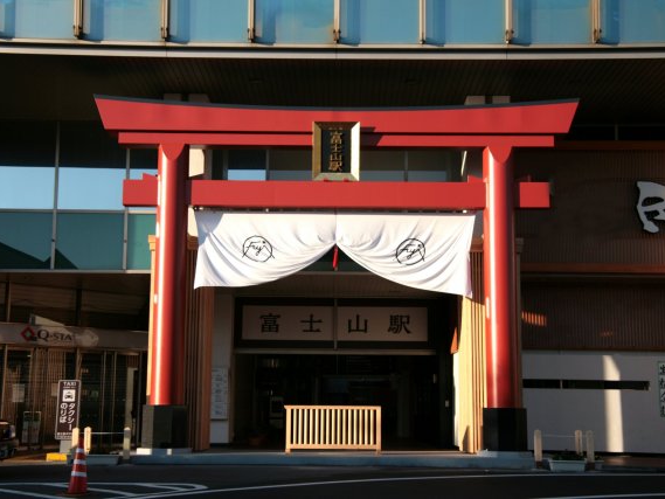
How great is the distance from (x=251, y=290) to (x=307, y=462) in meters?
6.52

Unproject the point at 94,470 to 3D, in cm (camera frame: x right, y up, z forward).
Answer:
(-428, -396, 1546)

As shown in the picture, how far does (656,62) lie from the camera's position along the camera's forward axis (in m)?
17.7

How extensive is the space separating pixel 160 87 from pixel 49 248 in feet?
15.5

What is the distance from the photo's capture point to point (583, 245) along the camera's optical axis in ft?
68.2

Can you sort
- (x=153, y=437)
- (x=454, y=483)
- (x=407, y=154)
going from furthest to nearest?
(x=407, y=154) > (x=153, y=437) > (x=454, y=483)

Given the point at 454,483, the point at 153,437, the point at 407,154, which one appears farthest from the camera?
the point at 407,154

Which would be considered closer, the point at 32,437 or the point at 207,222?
the point at 207,222

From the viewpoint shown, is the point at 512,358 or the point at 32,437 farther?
the point at 32,437

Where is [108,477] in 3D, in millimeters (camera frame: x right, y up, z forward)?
(-3706, -3764, 14237)

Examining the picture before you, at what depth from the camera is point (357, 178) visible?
1762 centimetres

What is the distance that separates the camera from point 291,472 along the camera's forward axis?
1508 centimetres

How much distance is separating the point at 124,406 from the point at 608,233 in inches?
529

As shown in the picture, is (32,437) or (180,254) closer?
(180,254)

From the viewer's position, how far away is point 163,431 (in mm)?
16924

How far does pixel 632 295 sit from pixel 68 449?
1356 cm

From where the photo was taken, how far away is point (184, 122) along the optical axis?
17.7m

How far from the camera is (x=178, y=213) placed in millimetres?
17486

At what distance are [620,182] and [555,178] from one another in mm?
1526

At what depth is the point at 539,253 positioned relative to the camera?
20.8 m

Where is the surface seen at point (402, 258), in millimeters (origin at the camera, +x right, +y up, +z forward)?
(1429, -190, 17562)

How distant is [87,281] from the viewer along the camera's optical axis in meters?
21.8

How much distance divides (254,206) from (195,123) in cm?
209
